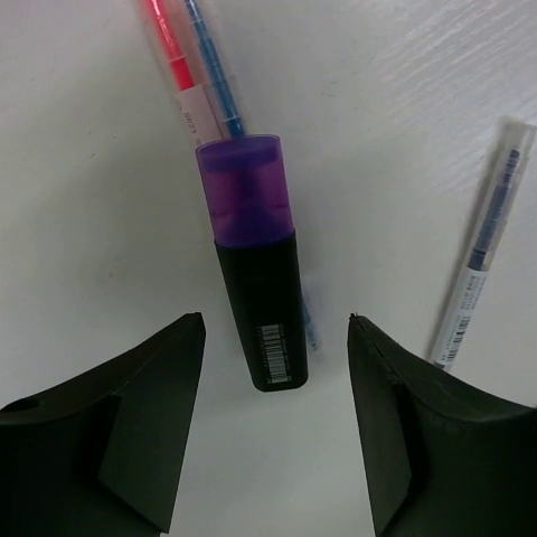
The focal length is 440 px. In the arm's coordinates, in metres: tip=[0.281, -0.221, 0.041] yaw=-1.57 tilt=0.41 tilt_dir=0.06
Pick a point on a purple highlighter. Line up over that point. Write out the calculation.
Purple highlighter: at (254, 279)
Spot straight below the gripper: (273, 307)
Offset right in the picture ≈ -0.006 m
Offset up in the picture ≈ 0.012 m
Picture right, in the arm's axes = (cos(yaw), sin(yaw)) = (cos(-1.57), sin(-1.57)) = (0.001, -1.000)
Picture up, in the arm's axes = (-sin(yaw), cos(yaw)) = (1.000, 0.001)
Move = offset right * picture right + offset up * picture up = -0.006 * (0.001, -1.000) + 0.012 * (1.000, 0.001) = (0.012, 0.006) m
Goal = tip + move = (0.281, -0.221) + (0.012, 0.006) = (0.293, -0.215) m
Distance to move = sqrt(0.012^2 + 0.006^2) = 0.013 m
Lined up before the move (within 0.02 m)? 0.013 < 0.02, so yes
